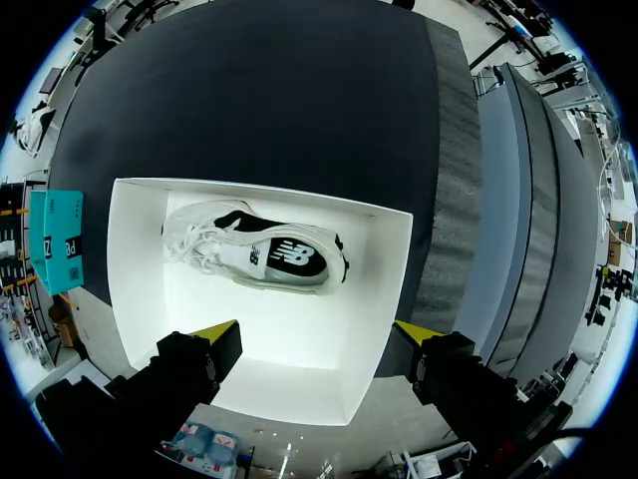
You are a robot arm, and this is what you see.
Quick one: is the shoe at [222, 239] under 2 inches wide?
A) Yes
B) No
B
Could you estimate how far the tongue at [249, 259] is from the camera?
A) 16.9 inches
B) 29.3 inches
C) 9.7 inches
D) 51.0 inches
C
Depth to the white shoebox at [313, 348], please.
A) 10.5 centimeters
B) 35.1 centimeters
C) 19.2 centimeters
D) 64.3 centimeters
B
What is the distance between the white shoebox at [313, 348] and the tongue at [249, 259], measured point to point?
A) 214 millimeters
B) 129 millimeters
A
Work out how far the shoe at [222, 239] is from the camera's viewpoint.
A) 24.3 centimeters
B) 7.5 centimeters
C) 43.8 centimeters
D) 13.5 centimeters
A
